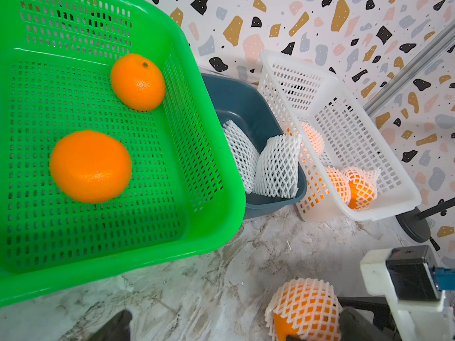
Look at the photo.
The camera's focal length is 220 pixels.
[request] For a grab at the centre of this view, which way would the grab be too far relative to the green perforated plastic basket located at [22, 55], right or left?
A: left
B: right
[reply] B
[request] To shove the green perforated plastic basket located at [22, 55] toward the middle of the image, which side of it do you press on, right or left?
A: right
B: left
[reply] B
